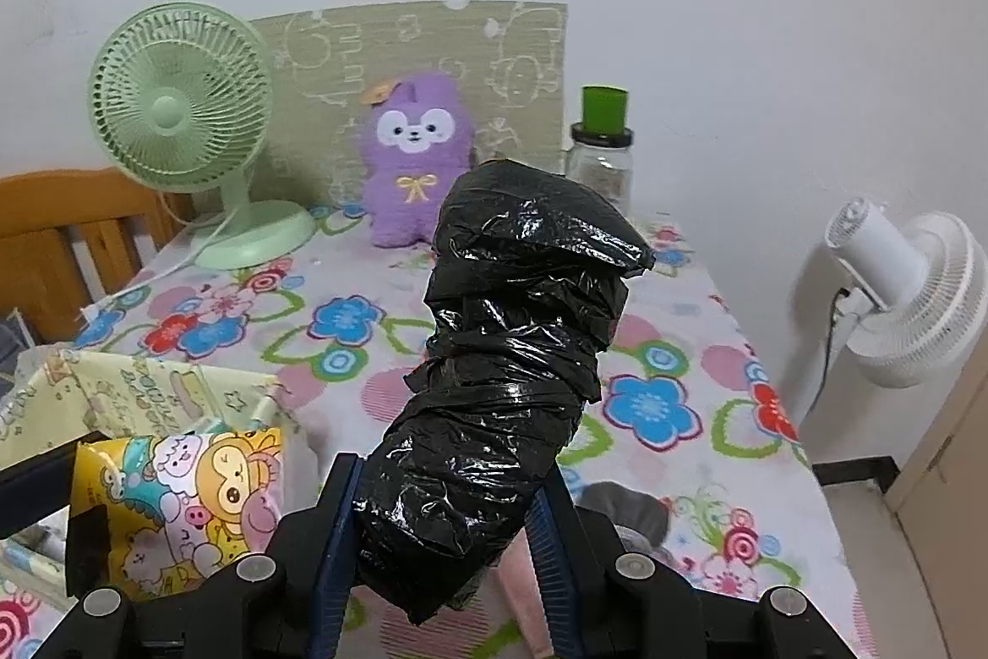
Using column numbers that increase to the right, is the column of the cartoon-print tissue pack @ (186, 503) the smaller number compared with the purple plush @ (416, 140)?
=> Yes
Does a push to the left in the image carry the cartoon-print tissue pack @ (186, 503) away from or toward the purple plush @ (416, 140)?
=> Away from
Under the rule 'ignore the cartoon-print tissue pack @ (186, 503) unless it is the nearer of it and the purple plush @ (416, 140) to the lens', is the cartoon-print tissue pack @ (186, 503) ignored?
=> No
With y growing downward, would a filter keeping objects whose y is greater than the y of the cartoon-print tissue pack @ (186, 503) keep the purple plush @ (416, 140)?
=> No
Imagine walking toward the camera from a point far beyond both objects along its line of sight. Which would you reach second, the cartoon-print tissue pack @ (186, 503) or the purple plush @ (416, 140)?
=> The cartoon-print tissue pack
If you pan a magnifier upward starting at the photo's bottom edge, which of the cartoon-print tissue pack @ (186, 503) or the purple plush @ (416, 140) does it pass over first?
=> The cartoon-print tissue pack
